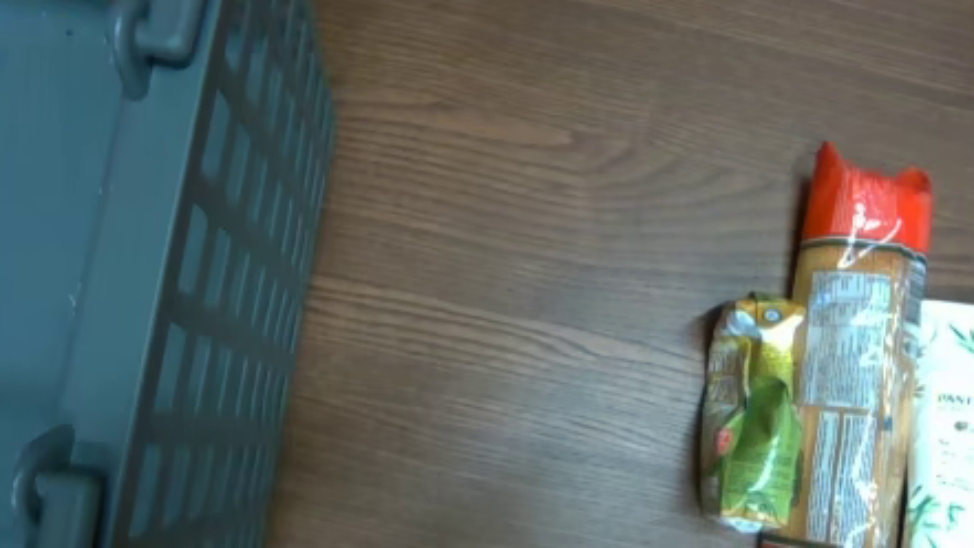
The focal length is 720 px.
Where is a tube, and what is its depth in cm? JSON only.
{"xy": [972, 345], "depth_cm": 43.9}
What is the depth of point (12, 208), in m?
0.392
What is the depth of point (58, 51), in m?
0.403
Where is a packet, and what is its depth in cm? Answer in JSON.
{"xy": [747, 409], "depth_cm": 39.7}
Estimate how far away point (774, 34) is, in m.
0.474
